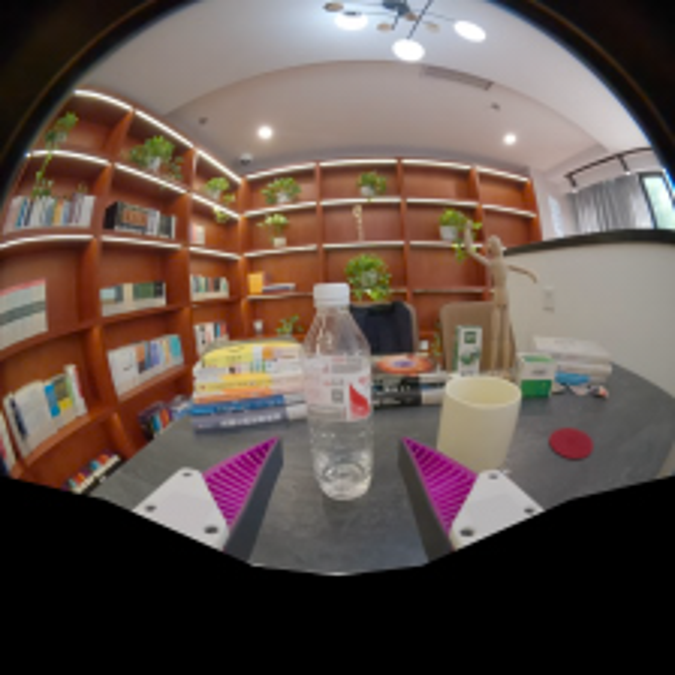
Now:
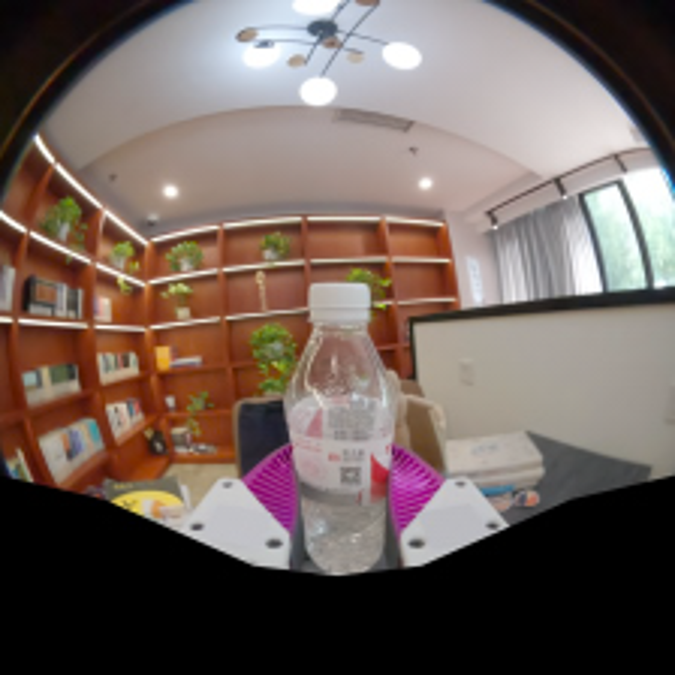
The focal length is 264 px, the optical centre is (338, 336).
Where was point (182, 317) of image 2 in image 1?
[278, 245]
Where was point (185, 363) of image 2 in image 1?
[278, 288]
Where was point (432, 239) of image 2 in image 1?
[519, 193]
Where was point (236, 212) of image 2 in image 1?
[331, 152]
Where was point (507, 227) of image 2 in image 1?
[585, 192]
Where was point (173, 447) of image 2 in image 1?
hidden
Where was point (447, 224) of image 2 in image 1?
[532, 180]
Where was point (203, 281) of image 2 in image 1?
[300, 213]
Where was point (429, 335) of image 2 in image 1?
[516, 268]
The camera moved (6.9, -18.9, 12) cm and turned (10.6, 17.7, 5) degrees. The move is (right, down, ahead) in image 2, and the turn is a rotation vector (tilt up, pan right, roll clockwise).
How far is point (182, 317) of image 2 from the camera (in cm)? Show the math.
Same point in image 1: (278, 245)
Lens distortion: too large to triangulate
Estimated depth: about 211.2 cm
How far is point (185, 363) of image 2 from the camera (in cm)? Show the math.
Same point in image 1: (278, 288)
Lens distortion: too large to triangulate
Estimated depth: about 218.6 cm
